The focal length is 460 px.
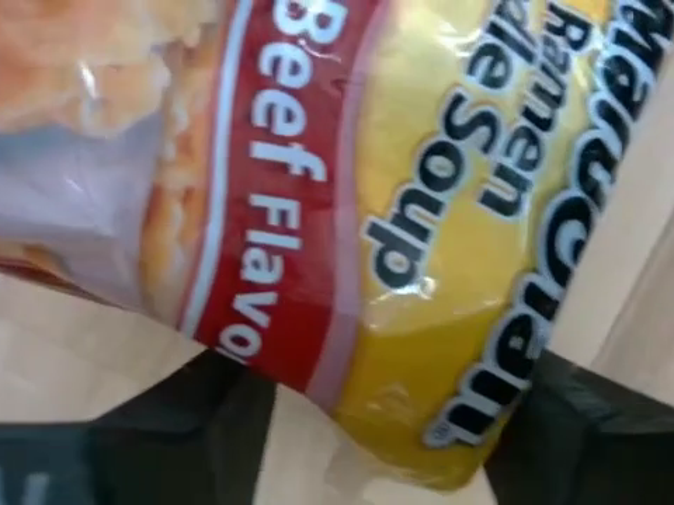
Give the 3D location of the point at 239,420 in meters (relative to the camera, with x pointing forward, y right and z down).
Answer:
(0.074, -0.016, 0.028)

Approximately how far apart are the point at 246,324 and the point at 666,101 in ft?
0.387

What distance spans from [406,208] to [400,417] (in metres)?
0.030

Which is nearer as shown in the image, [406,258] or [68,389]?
[406,258]

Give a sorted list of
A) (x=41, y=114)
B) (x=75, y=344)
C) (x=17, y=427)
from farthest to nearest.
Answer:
(x=75, y=344), (x=41, y=114), (x=17, y=427)

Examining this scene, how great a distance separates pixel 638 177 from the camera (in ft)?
0.378

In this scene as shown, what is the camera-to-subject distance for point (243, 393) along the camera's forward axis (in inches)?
2.96

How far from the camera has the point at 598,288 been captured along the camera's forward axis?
0.116 meters

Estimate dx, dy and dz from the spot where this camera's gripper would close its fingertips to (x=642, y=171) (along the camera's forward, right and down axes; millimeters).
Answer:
(6, 70, -40)

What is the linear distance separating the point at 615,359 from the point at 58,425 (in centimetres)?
12.5

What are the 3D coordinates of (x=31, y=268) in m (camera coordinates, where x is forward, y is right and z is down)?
(0.062, -0.043, 0.002)

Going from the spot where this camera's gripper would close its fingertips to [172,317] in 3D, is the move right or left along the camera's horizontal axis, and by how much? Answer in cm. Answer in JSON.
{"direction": "left", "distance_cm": 2.9}

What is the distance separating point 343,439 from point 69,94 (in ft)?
0.316

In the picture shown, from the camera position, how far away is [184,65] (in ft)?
0.181

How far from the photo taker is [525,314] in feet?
0.199

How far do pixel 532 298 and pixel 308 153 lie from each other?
0.035 meters

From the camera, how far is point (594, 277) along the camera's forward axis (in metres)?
0.116

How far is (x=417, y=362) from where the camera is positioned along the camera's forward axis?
0.061 metres

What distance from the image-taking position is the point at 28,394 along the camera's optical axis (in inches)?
4.26

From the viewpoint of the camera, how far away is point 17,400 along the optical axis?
0.355 ft

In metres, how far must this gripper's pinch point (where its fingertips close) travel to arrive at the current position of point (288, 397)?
0.025

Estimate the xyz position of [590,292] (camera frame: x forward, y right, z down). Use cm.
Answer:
(11.6, 6.4, 1.0)

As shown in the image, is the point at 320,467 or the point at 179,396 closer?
the point at 179,396

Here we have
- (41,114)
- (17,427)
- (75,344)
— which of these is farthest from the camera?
(75,344)

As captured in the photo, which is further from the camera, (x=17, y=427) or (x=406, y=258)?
(x=406, y=258)

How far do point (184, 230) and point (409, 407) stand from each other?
39 mm

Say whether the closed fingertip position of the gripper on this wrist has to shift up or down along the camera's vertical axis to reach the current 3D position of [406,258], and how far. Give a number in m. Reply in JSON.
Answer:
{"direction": "up", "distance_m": 0.019}
